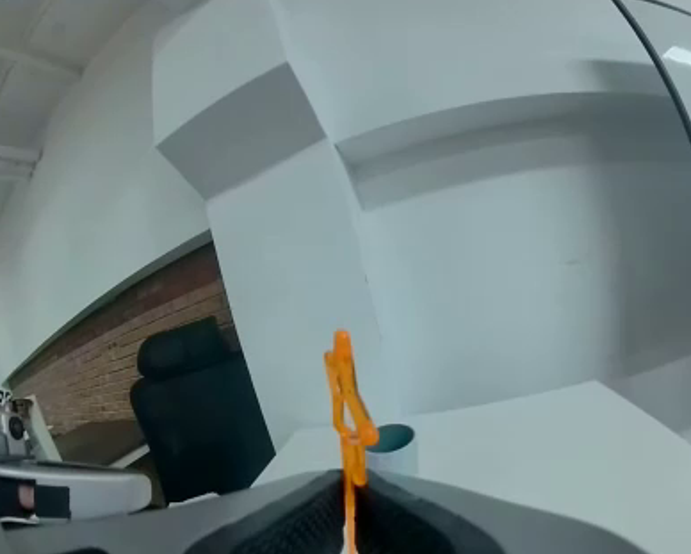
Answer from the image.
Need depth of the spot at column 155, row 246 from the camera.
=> Depth: 904 mm.
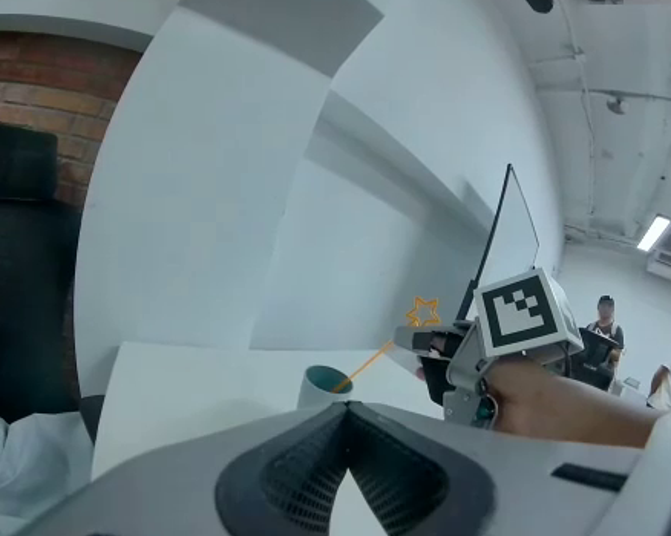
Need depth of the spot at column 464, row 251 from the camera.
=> Depth: 1367 mm.
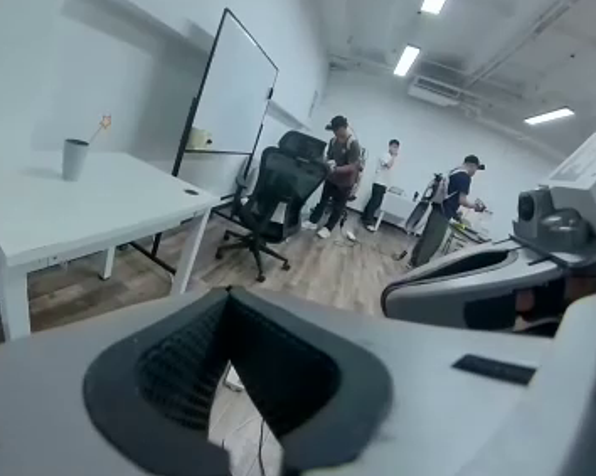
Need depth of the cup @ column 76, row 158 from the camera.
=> Depth: 517 mm.
